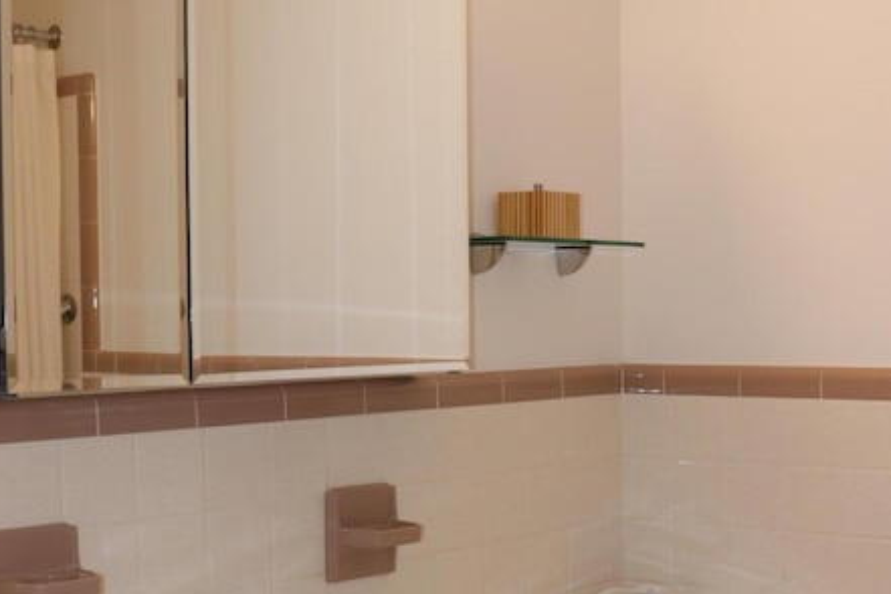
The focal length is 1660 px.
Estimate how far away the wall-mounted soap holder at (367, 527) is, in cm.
251.4
